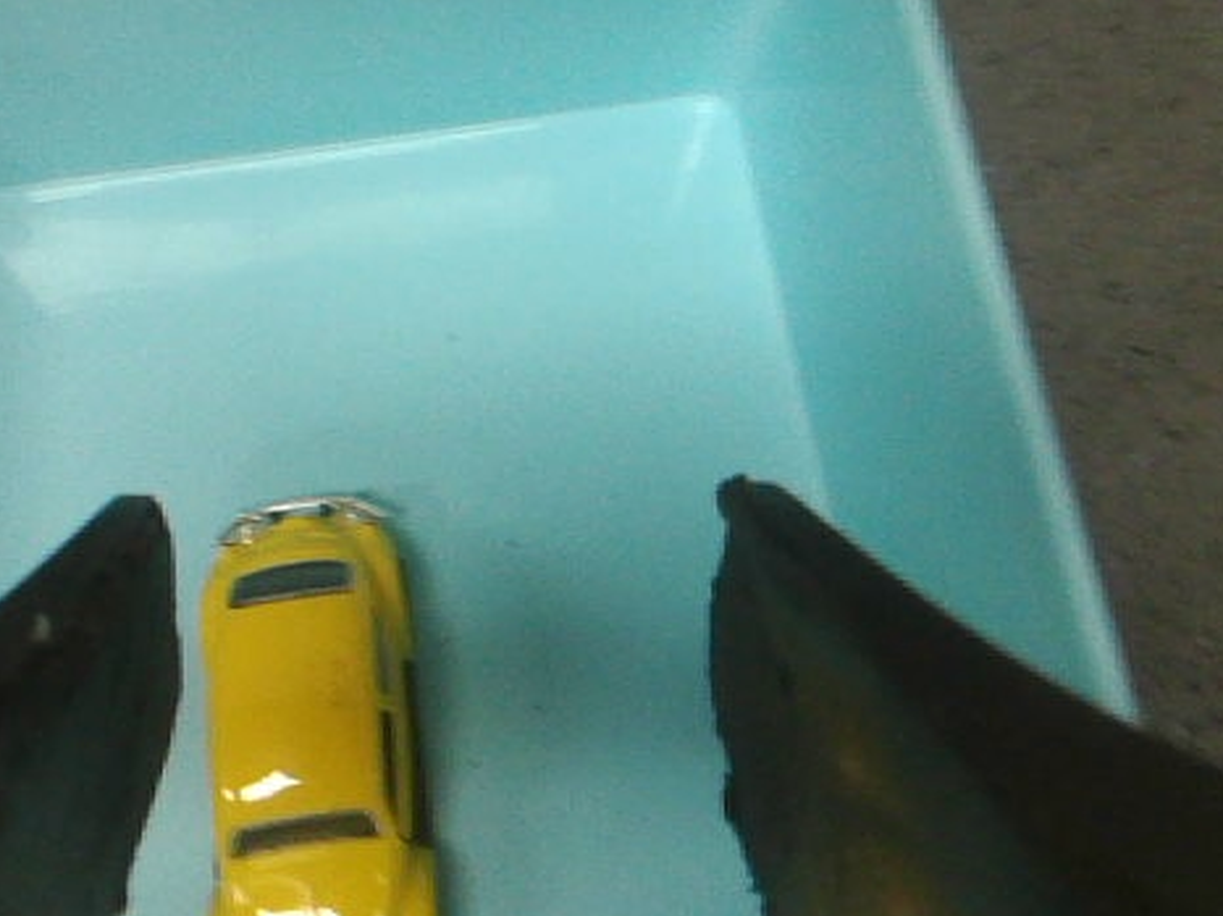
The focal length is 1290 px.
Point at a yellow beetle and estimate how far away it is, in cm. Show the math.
Position in the image: (321, 859)
Edges: (210, 729), (412, 726)
Apparent size = sqrt((412 - 210)^2 + (729 - 726)^2) = 202 px
Physical size ≈ 4.0 cm
Distance = focal length * physical size / apparent size = 1290 * 4.0 / 202 = 25.5 cm
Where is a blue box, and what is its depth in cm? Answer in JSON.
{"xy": [507, 185], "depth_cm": 34.1}
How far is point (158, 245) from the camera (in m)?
0.338
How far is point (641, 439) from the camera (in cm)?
31.3
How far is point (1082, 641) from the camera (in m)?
0.198
